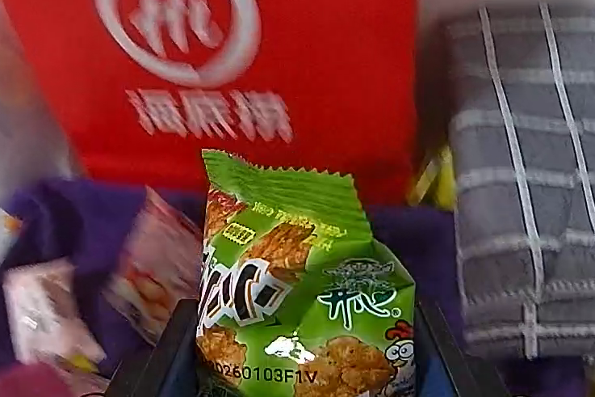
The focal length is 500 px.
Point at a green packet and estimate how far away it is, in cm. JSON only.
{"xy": [304, 337], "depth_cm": 9.4}
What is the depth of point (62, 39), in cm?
24.8
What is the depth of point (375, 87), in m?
0.241
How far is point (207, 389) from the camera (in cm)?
9.6
